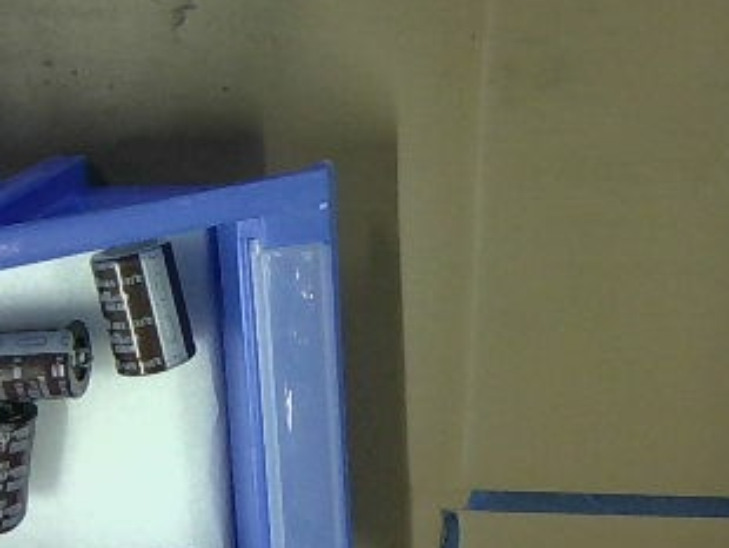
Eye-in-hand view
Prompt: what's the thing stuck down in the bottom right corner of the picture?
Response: it looks like strips of tape on the surface.

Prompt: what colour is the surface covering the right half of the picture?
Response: it's a brownish tan.

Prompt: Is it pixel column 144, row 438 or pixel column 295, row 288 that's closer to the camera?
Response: pixel column 295, row 288

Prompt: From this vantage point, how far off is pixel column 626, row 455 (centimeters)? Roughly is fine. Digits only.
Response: 48

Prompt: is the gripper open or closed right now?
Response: can't tell, no gripper is visible in the photo.

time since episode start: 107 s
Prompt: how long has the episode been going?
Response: 107 seconds

